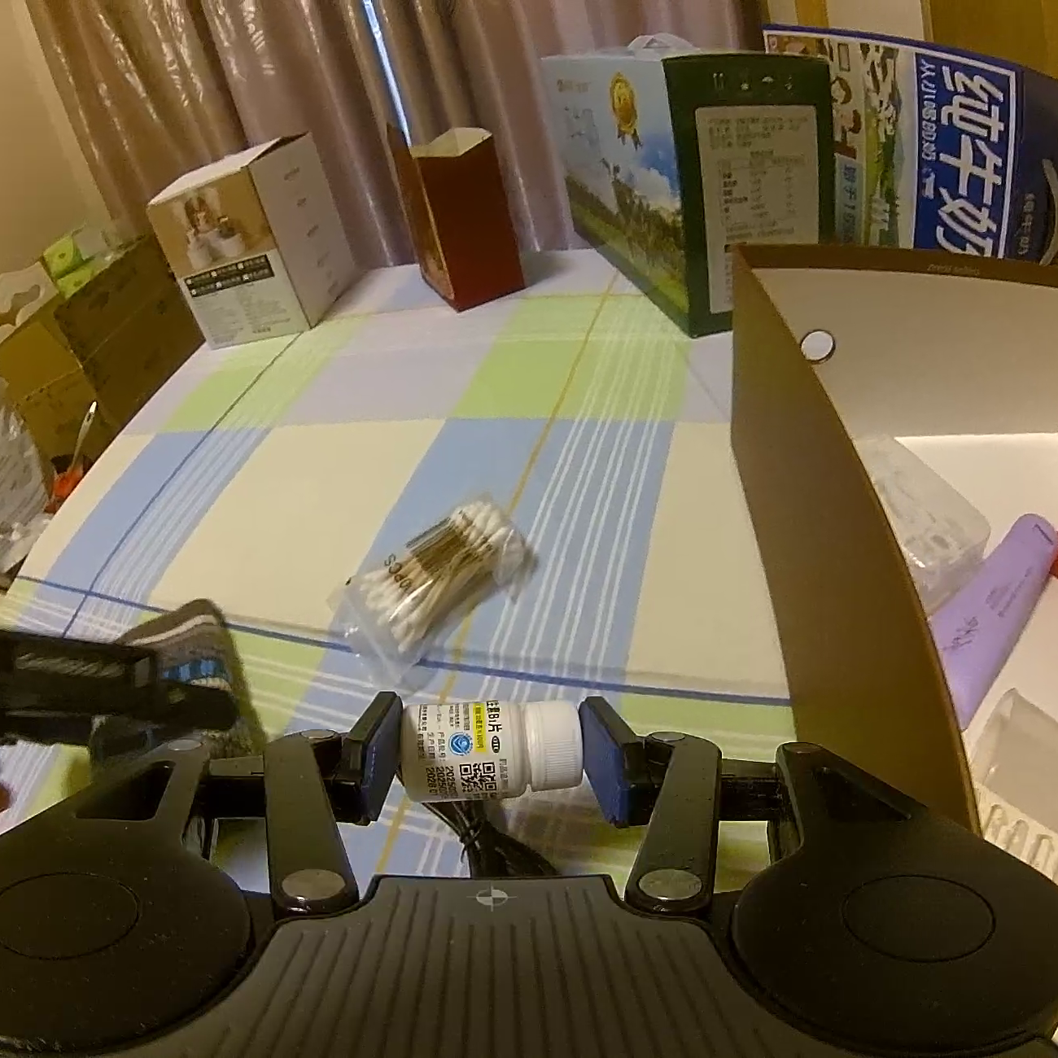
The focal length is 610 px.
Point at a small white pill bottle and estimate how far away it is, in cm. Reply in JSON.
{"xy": [462, 751], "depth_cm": 13.4}
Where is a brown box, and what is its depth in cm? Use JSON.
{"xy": [453, 192], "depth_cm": 41.5}
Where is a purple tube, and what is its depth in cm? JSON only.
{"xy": [978, 626], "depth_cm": 19.1}
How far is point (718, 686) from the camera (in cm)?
23.1
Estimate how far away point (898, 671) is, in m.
0.11
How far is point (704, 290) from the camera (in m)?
0.37
